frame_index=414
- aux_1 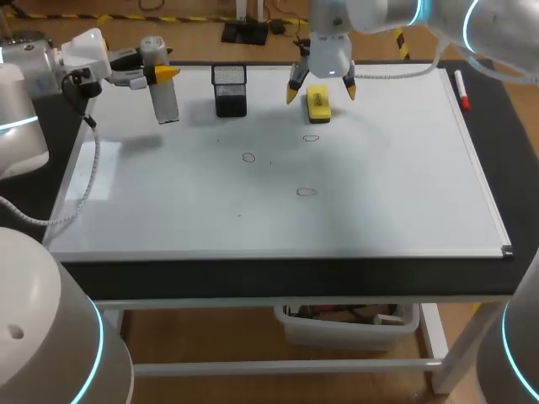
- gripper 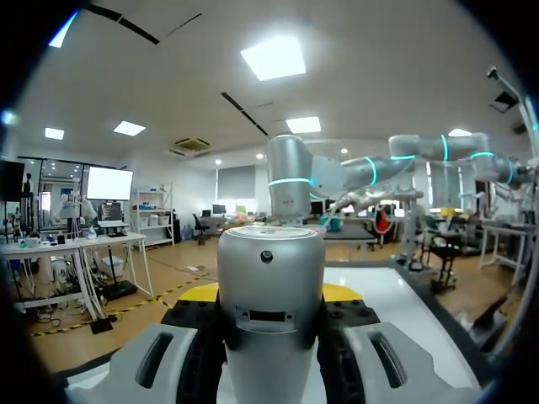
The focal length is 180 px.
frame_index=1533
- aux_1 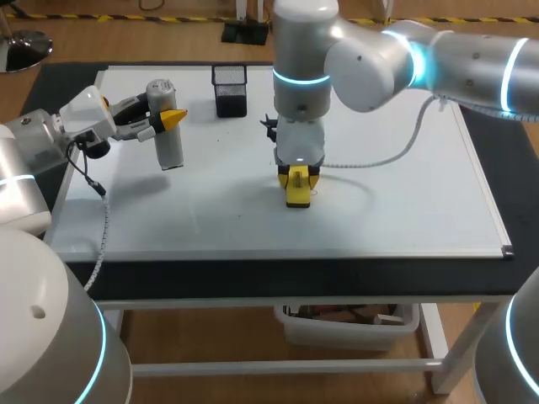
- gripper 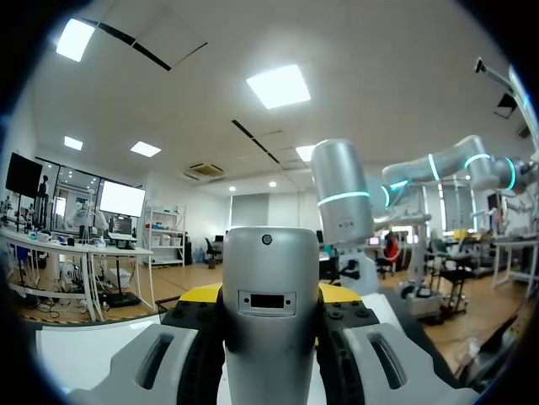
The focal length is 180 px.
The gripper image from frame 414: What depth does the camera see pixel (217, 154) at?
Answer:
4.65 meters
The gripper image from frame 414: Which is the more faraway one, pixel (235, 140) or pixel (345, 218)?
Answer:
Pixel (345, 218)
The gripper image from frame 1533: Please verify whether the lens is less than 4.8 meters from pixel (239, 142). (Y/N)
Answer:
Y
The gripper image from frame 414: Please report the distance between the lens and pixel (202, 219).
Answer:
5.75 meters
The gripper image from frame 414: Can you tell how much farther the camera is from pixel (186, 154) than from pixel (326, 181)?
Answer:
4.05 meters
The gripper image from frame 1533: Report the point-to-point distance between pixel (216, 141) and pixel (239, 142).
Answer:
0.42 meters
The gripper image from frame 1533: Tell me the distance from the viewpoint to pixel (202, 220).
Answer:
5.70 meters
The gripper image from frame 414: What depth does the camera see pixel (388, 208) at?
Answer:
4.20 meters
